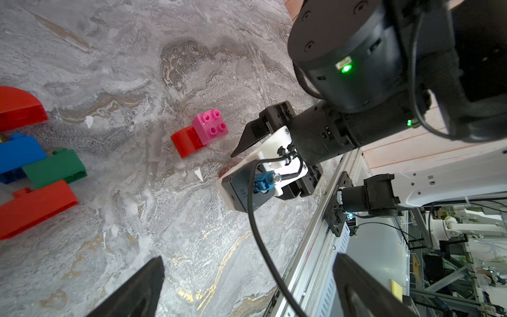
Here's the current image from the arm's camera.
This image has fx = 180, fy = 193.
<question>If depth keying removed only the more distant of the dark green brick located at column 62, row 165 and the pink brick located at column 208, row 123, would the pink brick located at column 208, row 123 disappear from the picture?</question>
<answer>yes</answer>
<question>Suppose a radar at the camera lens pinged once. Would the echo off the dark green brick located at column 62, row 165 arrive before the echo off the pink brick located at column 208, row 123?</question>
<answer>yes</answer>
<question>Filling the blank in 'the pink brick located at column 208, row 123 is to the ___ of the dark green brick located at column 62, row 165', which word makes it true, right or left?</question>
<answer>right</answer>
<question>Seen from the camera, does reaching the dark green brick located at column 62, row 165 from its left put the hand between the pink brick located at column 208, row 123 and the dark green brick located at column 62, row 165?</question>
<answer>no</answer>
